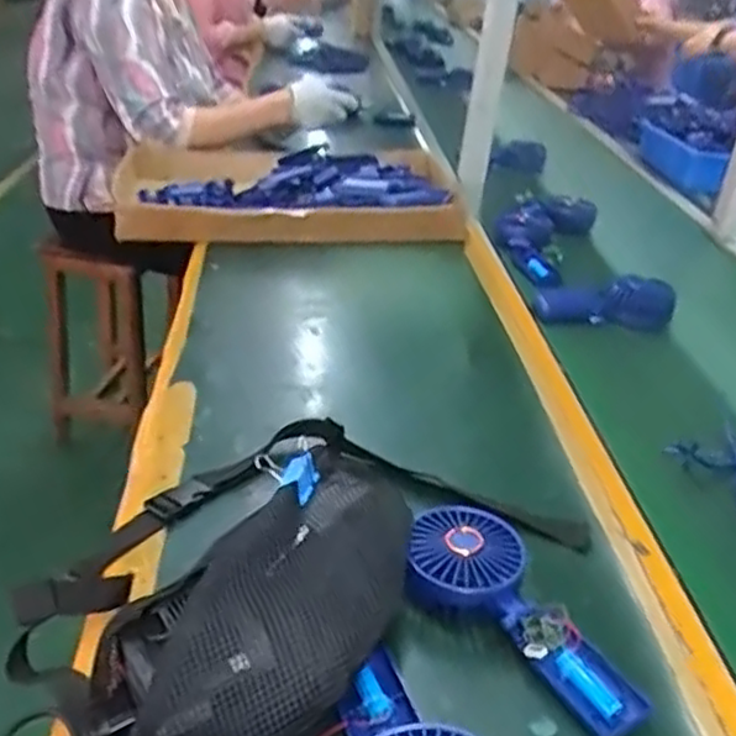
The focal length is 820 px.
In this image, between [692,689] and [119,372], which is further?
[119,372]

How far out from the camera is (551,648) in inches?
21.24

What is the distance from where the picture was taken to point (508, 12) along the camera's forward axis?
49.45 inches

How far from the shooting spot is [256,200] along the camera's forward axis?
1304mm

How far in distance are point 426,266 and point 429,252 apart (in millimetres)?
31

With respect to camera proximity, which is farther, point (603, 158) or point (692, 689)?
point (603, 158)

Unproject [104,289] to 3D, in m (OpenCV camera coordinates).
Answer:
(-0.603, -0.179, 1.868)

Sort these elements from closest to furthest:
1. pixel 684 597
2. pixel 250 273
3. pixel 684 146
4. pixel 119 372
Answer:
1. pixel 684 597
2. pixel 250 273
3. pixel 684 146
4. pixel 119 372

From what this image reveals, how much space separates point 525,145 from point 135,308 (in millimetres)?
946

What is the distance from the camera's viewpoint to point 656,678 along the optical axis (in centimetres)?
53.5

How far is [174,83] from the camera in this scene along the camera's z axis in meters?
1.562

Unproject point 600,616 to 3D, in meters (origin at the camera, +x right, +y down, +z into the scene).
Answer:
(0.164, 0.176, 0.581)

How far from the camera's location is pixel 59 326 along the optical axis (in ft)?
6.828

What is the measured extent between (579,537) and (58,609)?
0.397 m

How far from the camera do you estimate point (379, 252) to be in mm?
1191

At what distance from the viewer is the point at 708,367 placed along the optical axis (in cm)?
153.4

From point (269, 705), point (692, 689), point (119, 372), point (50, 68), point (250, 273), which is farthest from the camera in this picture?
point (119, 372)

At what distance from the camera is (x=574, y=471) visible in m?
0.726

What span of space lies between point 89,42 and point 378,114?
0.731 meters

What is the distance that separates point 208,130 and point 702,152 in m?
0.982

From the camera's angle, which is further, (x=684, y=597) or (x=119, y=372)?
(x=119, y=372)

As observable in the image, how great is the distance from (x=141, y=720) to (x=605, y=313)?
802 mm

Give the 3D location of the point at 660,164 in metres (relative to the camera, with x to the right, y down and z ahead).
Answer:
(0.637, -0.443, 1.805)
